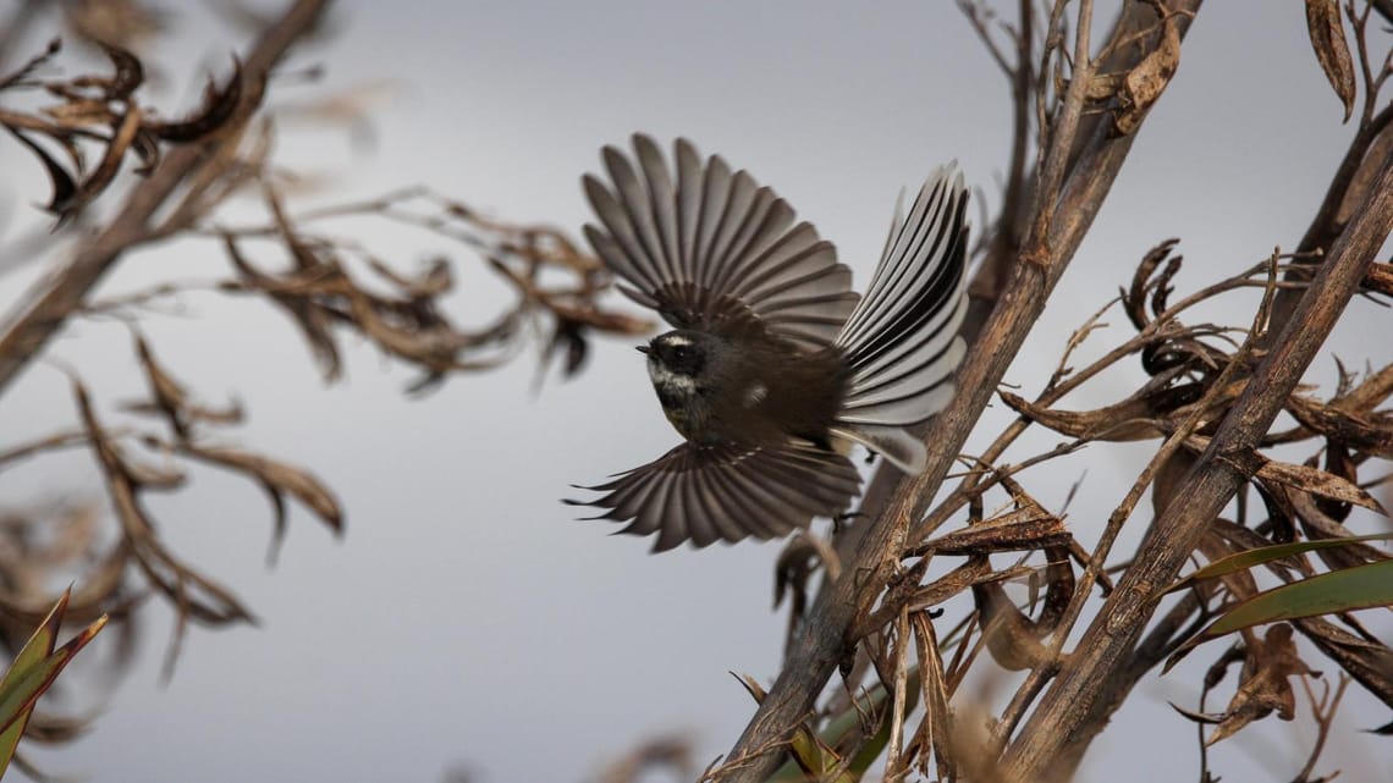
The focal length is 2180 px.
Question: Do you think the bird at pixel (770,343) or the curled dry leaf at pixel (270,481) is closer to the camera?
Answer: bird

